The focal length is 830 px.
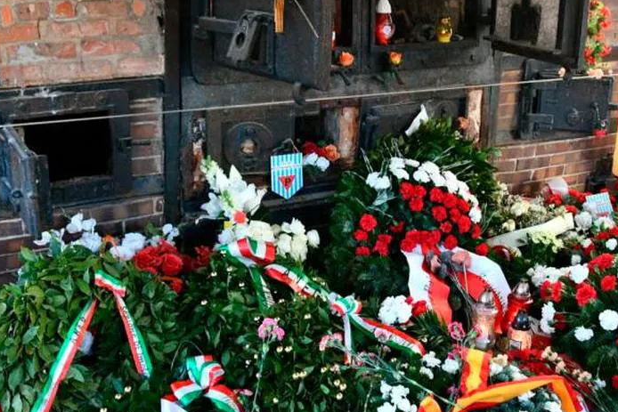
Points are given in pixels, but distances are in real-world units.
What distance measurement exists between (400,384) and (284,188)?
1.35 m

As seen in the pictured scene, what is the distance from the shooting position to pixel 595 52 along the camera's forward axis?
465 cm

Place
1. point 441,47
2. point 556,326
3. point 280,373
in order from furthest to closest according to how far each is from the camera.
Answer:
point 441,47 → point 556,326 → point 280,373

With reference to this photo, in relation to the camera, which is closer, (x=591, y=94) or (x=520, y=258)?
(x=520, y=258)

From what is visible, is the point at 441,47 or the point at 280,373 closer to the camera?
the point at 280,373

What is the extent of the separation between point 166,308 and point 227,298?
0.77 ft

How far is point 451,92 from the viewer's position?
4463mm

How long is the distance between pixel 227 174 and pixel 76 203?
683mm

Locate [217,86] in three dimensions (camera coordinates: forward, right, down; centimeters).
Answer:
(377, -41, -54)

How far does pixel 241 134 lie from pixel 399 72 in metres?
0.90

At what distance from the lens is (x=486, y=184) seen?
13.8 feet

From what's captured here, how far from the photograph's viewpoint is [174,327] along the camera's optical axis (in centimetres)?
315

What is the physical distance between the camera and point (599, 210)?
4.68 metres

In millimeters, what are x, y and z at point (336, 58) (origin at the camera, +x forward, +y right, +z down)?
(3893, 129, -699)

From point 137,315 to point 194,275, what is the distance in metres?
0.42

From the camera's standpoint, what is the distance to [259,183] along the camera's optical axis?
4.06m

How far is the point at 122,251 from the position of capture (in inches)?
138

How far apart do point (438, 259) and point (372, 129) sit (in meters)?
0.86

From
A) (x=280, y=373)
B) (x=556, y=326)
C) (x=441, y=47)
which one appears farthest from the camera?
(x=441, y=47)

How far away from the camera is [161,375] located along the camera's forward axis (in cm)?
301

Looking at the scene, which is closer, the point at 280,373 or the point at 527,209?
the point at 280,373

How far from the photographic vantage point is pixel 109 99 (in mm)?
3540

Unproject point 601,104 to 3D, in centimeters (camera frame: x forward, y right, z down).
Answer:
(487, 176, -61)
